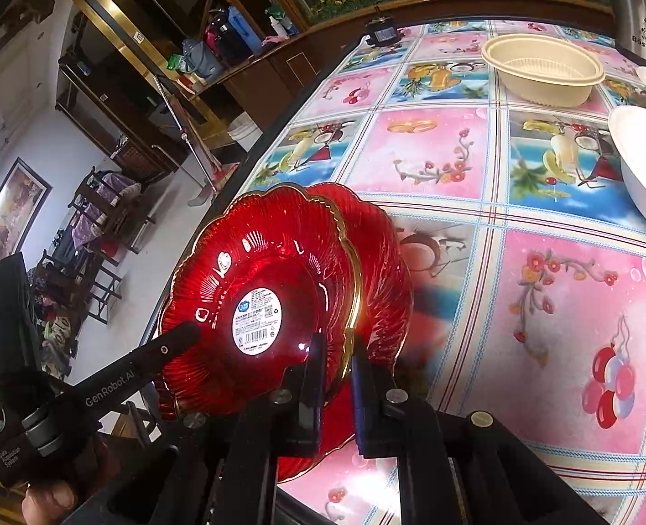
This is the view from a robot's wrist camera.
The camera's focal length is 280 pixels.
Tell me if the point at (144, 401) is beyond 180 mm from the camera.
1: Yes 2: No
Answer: 1
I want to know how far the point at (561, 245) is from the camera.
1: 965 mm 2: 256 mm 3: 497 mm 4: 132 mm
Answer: 4
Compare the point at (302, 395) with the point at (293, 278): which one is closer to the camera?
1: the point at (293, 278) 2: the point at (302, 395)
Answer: 2
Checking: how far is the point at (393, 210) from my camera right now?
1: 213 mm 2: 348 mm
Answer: 1
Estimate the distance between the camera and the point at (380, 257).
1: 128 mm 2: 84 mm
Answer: 1
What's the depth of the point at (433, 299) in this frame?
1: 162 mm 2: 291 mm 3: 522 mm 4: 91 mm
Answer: 1
